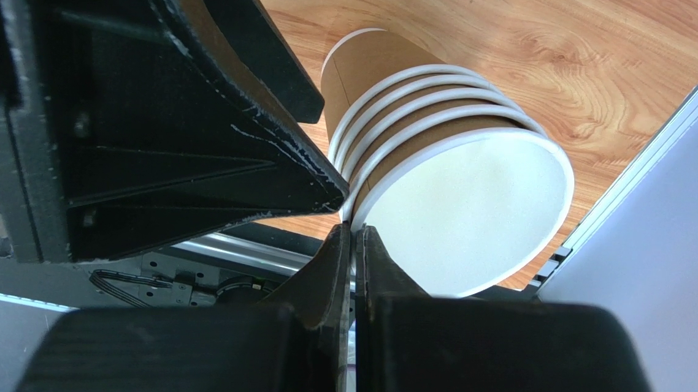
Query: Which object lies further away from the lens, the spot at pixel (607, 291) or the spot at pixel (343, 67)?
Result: Probably the spot at pixel (607, 291).
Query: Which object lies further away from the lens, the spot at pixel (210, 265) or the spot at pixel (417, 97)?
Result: Probably the spot at pixel (210, 265).
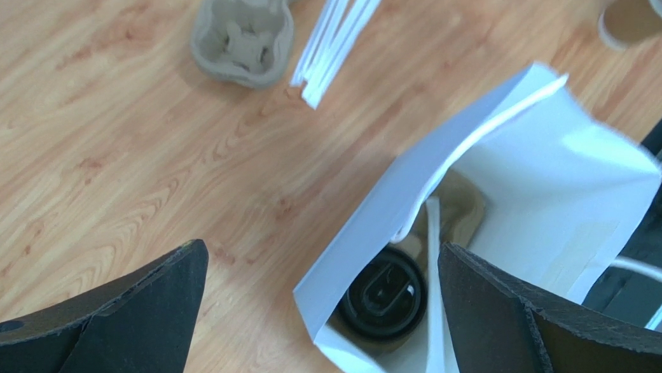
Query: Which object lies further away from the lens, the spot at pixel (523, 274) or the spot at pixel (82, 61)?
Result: Probably the spot at pixel (82, 61).
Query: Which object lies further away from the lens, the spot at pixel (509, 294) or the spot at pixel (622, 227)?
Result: Probably the spot at pixel (622, 227).
